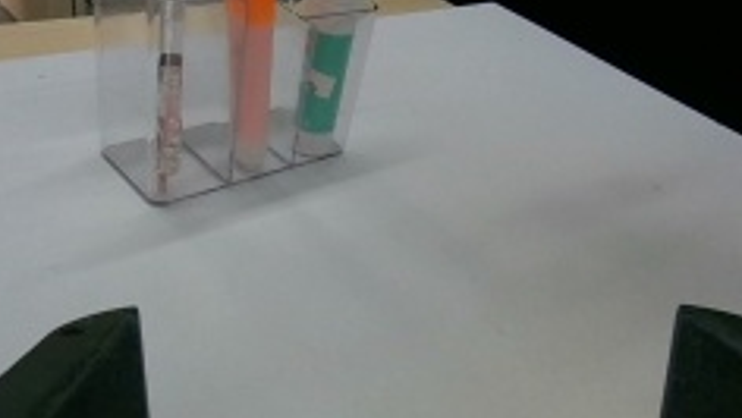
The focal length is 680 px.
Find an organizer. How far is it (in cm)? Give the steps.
Location: (271, 80)
Opposite edges: (100, 74), (363, 59)
Apparent size = √((363 - 100)² + (74 - 59)²) = 263 px
Physical size ≈ 13.1 cm
Distance = focal length · physical size / apparent size = 680 · 13.1 / 263 = 33.9 cm
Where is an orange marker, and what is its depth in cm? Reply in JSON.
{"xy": [246, 48], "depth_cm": 30.4}
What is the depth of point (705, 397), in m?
0.091
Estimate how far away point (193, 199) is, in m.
0.340
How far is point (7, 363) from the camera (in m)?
0.244
